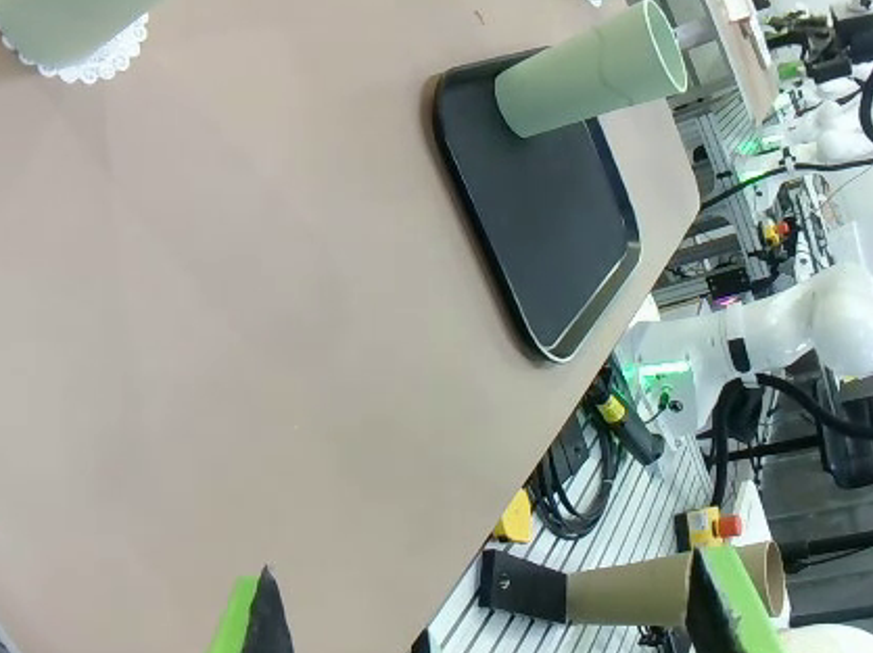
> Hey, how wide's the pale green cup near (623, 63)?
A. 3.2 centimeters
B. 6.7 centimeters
B.
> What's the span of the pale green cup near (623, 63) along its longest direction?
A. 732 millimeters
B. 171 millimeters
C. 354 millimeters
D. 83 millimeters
B.
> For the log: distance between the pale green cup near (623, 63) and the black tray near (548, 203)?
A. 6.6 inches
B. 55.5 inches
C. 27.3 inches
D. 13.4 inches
A.
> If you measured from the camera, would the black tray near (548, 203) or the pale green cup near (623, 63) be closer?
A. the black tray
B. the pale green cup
B.
